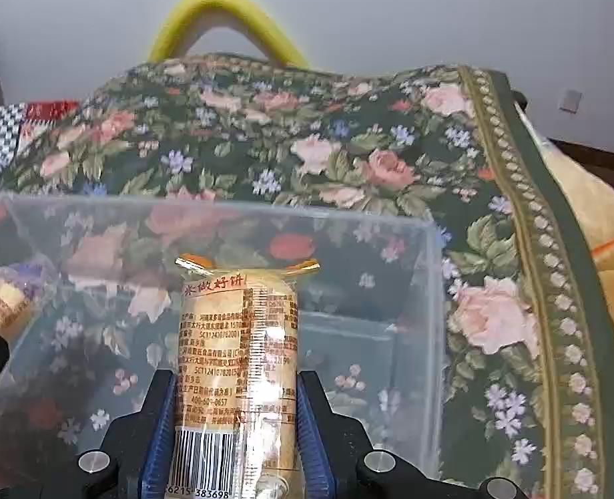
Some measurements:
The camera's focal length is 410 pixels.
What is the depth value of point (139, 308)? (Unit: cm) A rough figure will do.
Depth: 24 cm.
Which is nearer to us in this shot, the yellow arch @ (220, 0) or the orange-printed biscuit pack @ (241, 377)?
The orange-printed biscuit pack.
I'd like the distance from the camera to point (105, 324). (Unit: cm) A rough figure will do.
23 cm or so.
